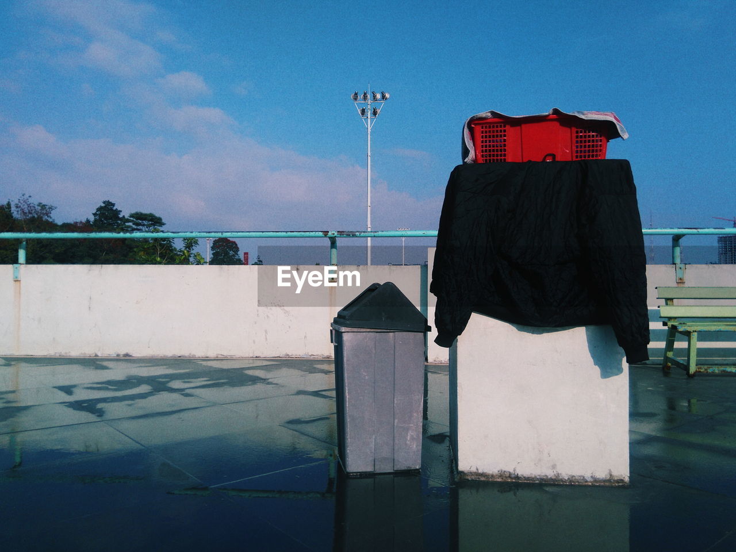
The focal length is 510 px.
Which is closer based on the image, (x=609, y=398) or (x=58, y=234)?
(x=609, y=398)

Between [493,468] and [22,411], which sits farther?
[22,411]

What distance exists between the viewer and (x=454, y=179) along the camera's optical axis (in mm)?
3137

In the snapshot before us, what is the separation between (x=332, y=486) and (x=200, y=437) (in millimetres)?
1467

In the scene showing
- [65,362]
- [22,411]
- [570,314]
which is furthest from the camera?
[65,362]

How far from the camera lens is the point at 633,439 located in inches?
158

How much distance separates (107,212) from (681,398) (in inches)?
2696

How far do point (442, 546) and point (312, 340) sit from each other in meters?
5.63

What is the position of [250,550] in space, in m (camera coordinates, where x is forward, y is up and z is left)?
(2.30, -1.24, 0.53)

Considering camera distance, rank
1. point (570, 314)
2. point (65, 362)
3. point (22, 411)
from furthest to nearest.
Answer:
point (65, 362)
point (22, 411)
point (570, 314)

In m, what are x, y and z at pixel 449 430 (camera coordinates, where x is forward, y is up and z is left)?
(4.10, -1.25, -0.66)

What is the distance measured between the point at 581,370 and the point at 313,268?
5.28m

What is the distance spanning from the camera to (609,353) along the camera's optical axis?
3061 millimetres

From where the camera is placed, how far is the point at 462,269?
10.0 ft

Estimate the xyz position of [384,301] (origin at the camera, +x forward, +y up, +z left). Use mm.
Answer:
(3230, -159, -104)

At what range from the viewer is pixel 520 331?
3.13m

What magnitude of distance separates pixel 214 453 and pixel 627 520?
2645mm

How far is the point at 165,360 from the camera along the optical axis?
25.8 ft

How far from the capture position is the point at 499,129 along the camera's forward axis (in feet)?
10.6

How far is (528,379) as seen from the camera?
312 centimetres

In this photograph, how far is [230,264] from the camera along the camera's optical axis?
7973mm

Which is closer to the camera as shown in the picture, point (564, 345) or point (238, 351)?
point (564, 345)

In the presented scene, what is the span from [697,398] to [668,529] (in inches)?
141
